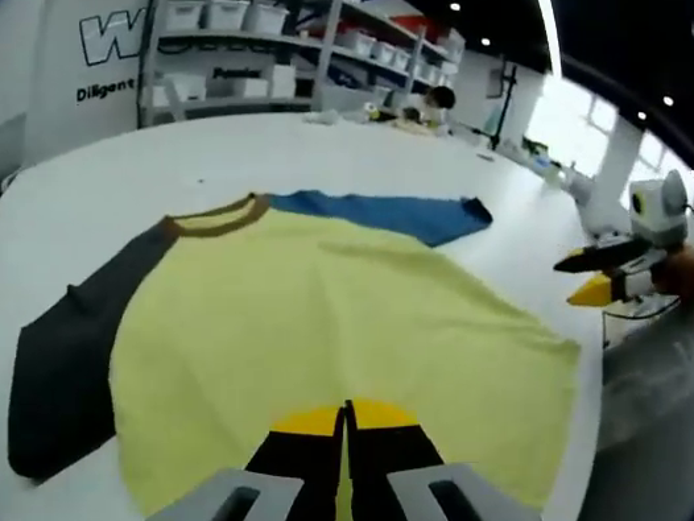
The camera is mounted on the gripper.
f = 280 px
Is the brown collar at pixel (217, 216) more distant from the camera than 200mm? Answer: Yep.
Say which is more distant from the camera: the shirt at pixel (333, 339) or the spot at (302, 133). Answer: The spot at (302, 133).
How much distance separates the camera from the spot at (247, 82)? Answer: About 1850mm.
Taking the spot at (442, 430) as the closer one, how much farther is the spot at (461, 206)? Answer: About 344mm.
